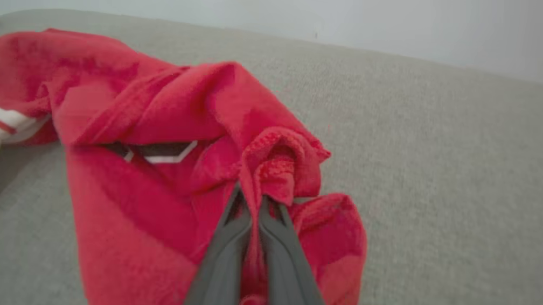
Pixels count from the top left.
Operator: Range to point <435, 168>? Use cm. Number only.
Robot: 16.4
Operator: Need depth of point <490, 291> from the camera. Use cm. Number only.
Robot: 11.7
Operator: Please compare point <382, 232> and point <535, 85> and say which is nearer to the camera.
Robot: point <382, 232>
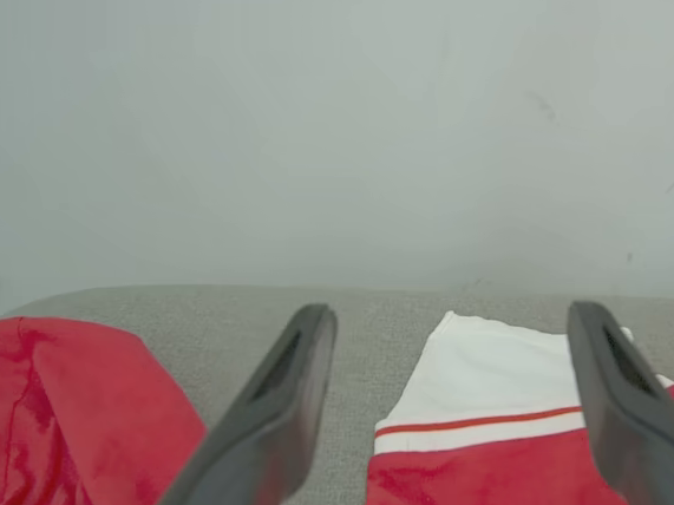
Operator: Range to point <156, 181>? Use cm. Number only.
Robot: 66.2
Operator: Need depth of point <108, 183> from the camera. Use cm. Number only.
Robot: 67.0
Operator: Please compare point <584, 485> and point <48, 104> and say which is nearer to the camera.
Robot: point <584, 485>
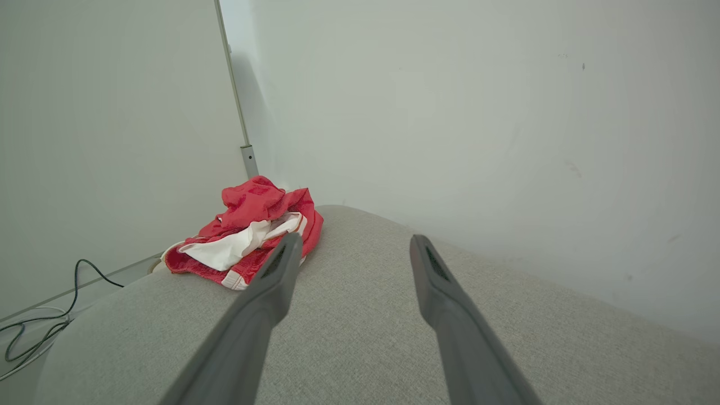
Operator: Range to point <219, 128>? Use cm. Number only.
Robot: 98.3
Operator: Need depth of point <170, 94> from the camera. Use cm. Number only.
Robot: 84.5
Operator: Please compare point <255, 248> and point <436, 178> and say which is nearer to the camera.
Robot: point <255, 248>
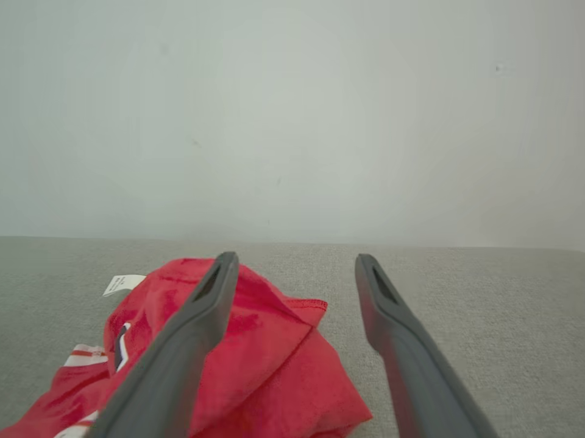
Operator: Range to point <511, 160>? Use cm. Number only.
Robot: 54.1
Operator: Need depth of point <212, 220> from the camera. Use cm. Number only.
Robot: 67.0
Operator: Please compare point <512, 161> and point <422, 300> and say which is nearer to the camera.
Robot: point <422, 300>
